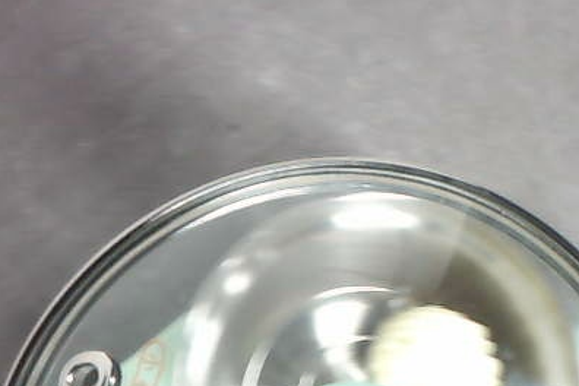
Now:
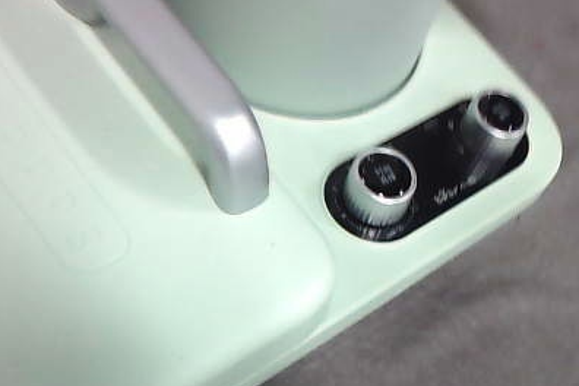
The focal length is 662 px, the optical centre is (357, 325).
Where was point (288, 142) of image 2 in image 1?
out of view
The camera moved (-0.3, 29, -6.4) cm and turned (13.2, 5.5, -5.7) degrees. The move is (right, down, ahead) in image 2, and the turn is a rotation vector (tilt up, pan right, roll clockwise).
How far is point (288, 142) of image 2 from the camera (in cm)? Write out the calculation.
In image 1: out of view, so can't triangulate
Depth ≈ 33.3 cm
